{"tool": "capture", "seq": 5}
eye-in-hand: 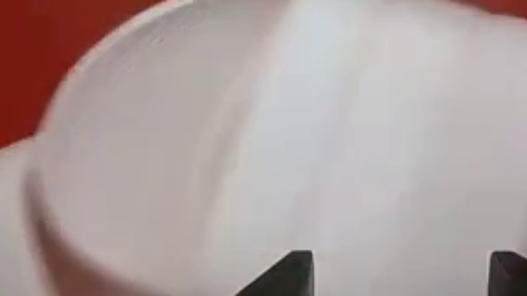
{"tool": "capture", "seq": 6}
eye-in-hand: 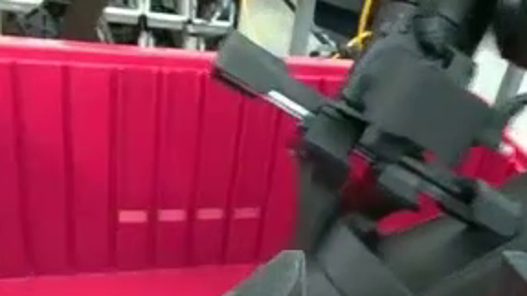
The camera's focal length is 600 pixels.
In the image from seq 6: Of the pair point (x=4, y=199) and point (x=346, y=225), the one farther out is point (x=4, y=199).
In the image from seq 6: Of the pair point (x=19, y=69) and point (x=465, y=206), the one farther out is point (x=19, y=69).
